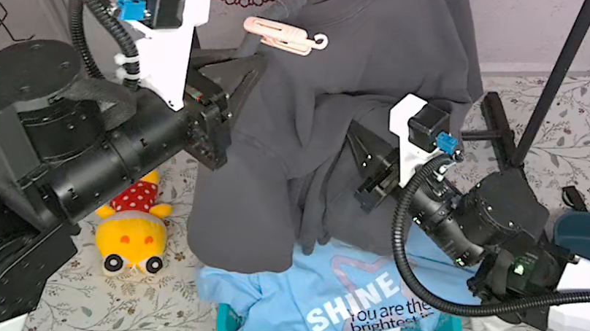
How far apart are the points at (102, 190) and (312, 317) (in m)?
0.48
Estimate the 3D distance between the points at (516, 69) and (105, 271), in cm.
97.0
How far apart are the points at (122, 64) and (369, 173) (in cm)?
29.6
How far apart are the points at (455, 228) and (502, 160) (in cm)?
57.1
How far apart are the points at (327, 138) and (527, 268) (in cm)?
23.7
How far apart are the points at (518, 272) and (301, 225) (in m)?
0.28
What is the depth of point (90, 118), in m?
0.34
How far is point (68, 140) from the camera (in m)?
0.34
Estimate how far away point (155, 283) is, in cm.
92.6
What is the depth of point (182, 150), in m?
0.43
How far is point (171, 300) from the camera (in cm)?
91.0
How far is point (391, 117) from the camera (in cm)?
49.7
